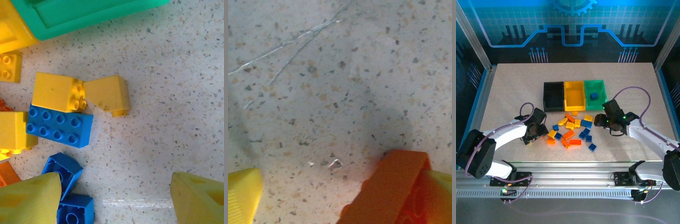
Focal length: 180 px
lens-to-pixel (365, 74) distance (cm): 9
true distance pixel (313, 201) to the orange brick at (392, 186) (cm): 5
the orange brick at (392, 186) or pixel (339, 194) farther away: pixel (339, 194)
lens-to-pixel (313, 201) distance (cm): 10
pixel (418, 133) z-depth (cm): 10
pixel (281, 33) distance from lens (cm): 8
